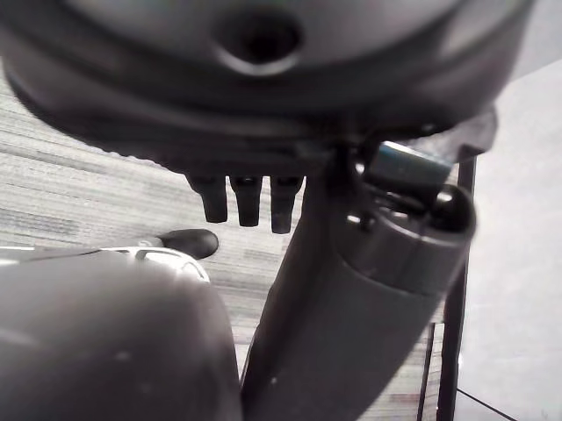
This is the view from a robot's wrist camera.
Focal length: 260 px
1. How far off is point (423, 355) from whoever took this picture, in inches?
Approximately 34.5 inches.
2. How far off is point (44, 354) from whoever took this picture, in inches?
Approximately 4.8 inches.
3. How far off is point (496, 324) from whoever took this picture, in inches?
Approximately 26.3 inches.
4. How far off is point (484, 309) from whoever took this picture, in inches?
Approximately 27.7 inches.
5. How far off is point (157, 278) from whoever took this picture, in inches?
Approximately 6.2 inches.
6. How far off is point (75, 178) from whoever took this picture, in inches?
Approximately 23.0 inches.
